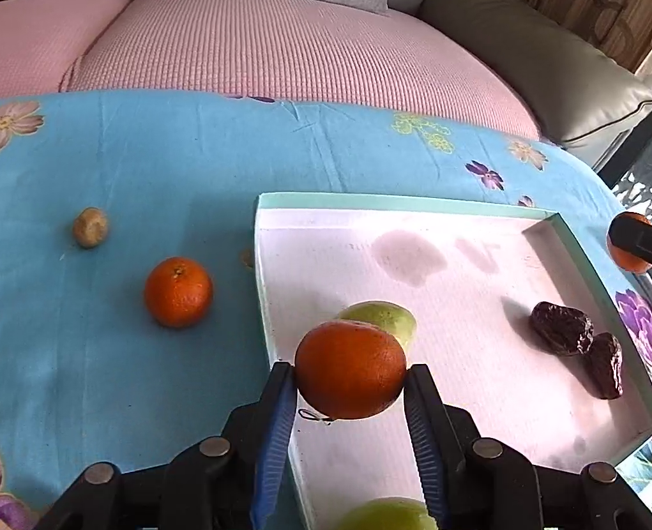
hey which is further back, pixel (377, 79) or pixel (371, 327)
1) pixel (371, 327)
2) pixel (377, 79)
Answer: 2) pixel (377, 79)
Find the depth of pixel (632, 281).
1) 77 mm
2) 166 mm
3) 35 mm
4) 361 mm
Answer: 4) 361 mm
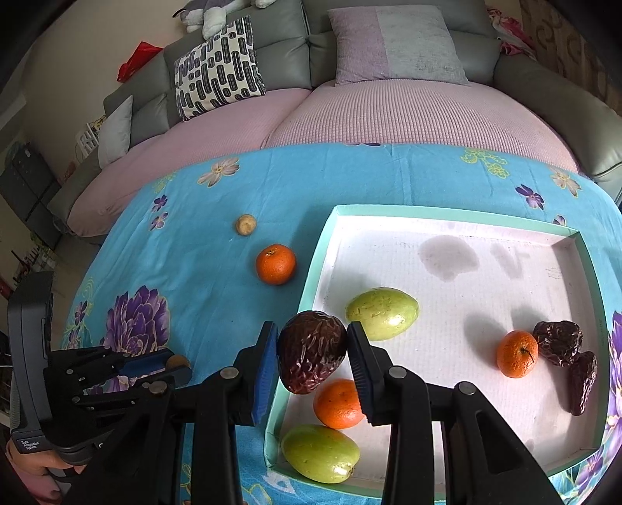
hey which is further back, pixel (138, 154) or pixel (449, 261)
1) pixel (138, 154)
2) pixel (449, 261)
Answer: 1) pixel (138, 154)
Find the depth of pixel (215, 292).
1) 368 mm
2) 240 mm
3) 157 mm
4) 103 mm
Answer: 2) 240 mm
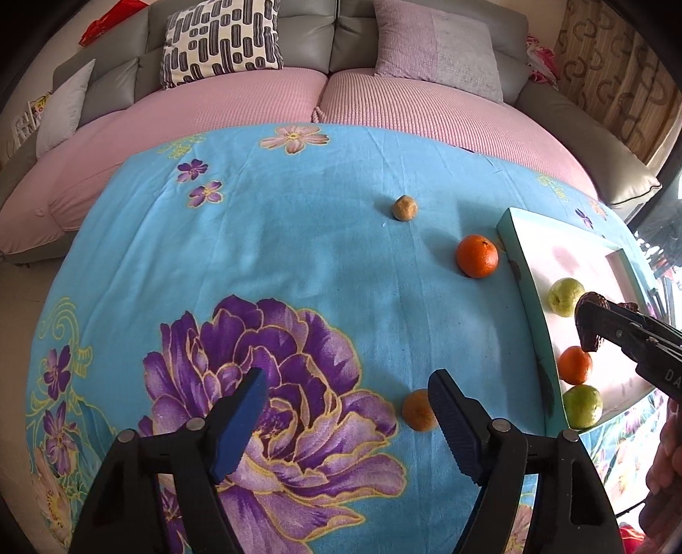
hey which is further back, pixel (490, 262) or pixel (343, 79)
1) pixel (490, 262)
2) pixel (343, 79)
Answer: 2) pixel (343, 79)
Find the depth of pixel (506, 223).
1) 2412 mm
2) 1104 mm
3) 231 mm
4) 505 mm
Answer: 3) 231 mm
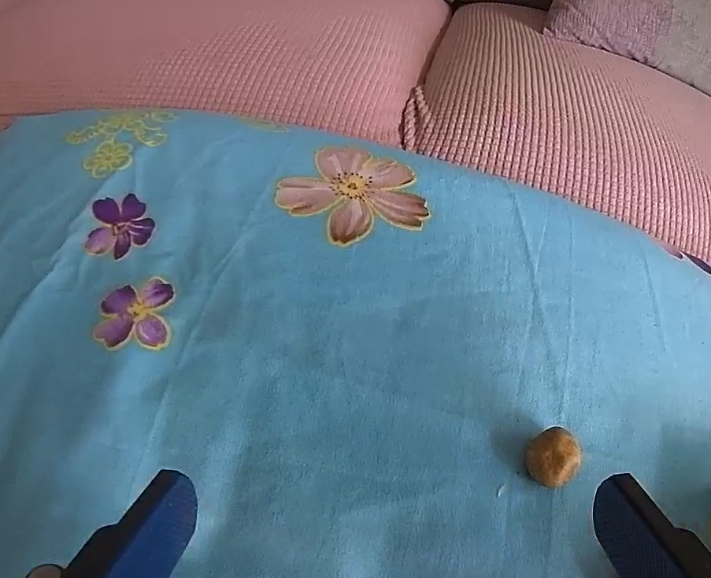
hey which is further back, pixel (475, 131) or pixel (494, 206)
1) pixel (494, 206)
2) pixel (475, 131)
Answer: 2) pixel (475, 131)
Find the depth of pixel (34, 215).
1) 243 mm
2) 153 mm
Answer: 1) 243 mm
